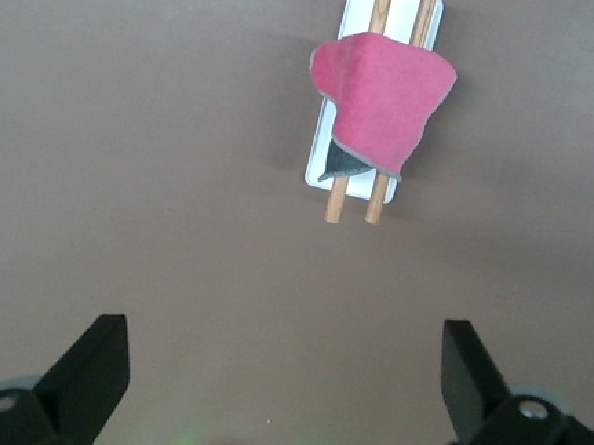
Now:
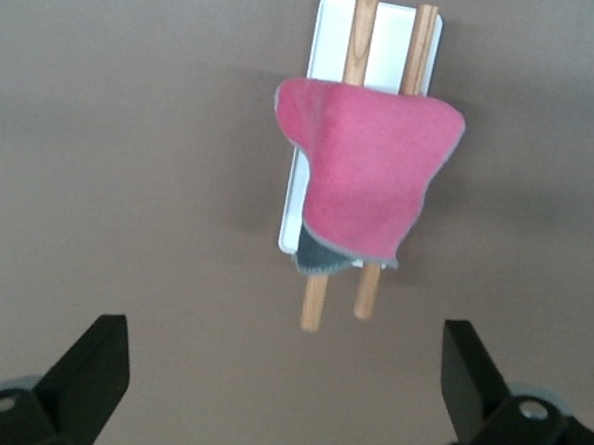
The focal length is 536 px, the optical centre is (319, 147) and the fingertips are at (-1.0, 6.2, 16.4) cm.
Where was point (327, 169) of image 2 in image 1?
[353, 94]
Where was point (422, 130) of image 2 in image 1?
[424, 74]
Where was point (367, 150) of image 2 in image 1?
[383, 83]
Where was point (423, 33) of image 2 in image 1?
[428, 2]
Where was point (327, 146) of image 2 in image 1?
[354, 77]
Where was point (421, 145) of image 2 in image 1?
[423, 85]
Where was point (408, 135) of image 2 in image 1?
[414, 76]
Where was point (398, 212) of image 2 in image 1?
[404, 135]
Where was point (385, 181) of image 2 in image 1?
[395, 108]
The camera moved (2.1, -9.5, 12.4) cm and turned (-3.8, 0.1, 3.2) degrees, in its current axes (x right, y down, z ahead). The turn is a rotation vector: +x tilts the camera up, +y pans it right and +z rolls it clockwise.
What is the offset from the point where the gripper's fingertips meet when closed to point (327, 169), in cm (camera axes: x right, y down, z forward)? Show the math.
In image 1: (353, 94)
Lens distortion: small
With the camera's turn undone = (353, 94) rotated by (3.8, -0.1, -3.2) degrees = (348, 56)
Parallax in y = 56 - 169 = -113 px
Pixels from centre = 56 - 147 = -91 px
Depth = (focal length * move down - pixels from centre * move ahead) / parallax = (536 * (-9.5) - (-91) * 12.4) / (-113) = (-5092 - (-1128.4)) / (-113) = -3963.6 / (-113) = 35.1 cm
Right of the camera = (x - centre x) * depth / focal length = (327 - 319) * 35.1 / 536 = 0.5 cm
Down from the camera = (y - centre y) * depth / focal length = (169 - 147) * 35.1 / 536 = 1.4 cm
From the fingertips = (right, down, depth) - fingertips = (0.5, 1.4, 35.1) - (-1.0, 6.2, 16.4) = (1.5, -4.8, 18.7) cm
Between the fingers? no
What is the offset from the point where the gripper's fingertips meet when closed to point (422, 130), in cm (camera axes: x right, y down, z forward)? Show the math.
In image 1: (424, 74)
Lens distortion: small
With the camera's turn undone = (424, 74) rotated by (3.8, -0.1, -3.2) degrees = (419, 32)
Parallax in y = 32 - 130 = -98 px
Pixels from centre = 32 - 147 = -115 px
Depth = (focal length * move down - pixels from centre * move ahead) / parallax = (536 * (-9.5) - (-115) * 12.4) / (-98) = (-5092 - (-1426)) / (-98) = -3666 / (-98) = 37.4 cm
Right of the camera = (x - centre x) * depth / focal length = (422 - 319) * 37.4 / 536 = 7.2 cm
Down from the camera = (y - centre y) * depth / focal length = (130 - 147) * 37.4 / 536 = -1.2 cm
From the fingertips = (right, down, depth) - fingertips = (7.2, -1.2, 37.4) - (-1.0, 6.2, 16.4) = (8.2, -7.4, 21.0) cm
Between the fingers? no
